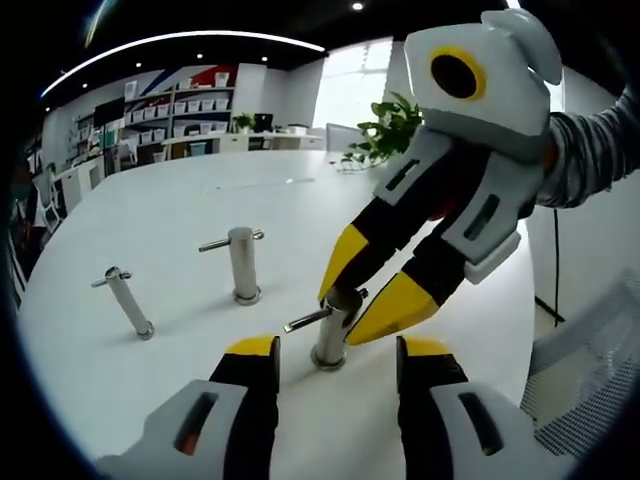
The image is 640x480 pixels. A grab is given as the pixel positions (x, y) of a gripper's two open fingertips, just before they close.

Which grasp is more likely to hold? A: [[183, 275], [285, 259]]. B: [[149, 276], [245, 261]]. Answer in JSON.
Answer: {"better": "A", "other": "finger_hits_object"}

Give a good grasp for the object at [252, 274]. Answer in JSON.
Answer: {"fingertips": [[185, 273], [284, 260]]}

